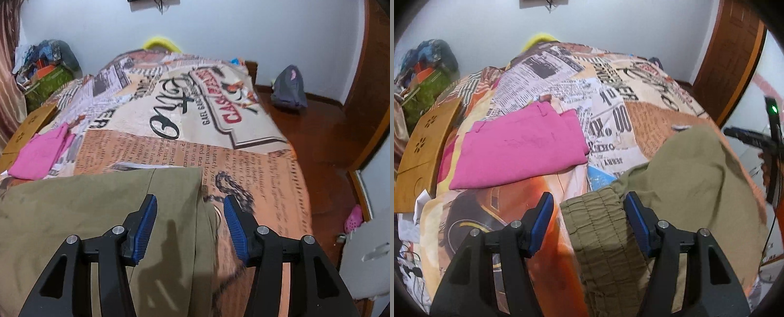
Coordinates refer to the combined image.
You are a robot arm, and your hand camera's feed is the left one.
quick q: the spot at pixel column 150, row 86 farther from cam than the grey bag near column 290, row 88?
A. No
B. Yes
A.

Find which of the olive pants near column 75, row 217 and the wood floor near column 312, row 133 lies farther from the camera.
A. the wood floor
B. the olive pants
A.

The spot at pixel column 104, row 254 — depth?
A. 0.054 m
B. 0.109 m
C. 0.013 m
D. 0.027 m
A.

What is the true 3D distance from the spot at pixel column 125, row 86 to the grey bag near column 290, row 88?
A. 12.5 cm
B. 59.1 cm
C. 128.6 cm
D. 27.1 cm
C.

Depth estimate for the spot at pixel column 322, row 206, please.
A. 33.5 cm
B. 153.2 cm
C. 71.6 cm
C.

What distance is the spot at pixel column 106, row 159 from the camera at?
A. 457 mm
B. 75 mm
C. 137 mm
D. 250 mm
D.

